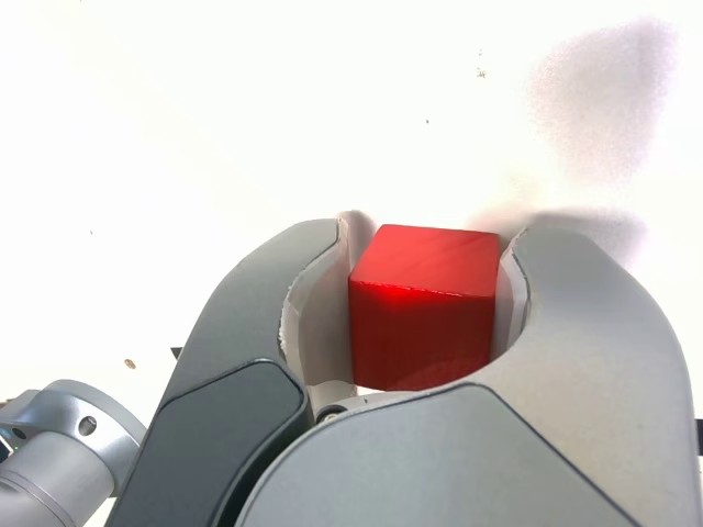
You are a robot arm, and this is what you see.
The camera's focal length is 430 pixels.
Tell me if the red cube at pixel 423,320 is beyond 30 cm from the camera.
No
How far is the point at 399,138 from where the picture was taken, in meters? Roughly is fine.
About 0.14 m from the camera.
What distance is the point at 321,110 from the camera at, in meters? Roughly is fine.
The point at 321,110 sits about 0.14 m away.
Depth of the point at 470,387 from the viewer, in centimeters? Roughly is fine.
Its depth is about 6 cm.
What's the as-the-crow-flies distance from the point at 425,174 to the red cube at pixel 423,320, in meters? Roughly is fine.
Around 0.05 m, point to point.
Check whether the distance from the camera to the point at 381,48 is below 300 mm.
Yes
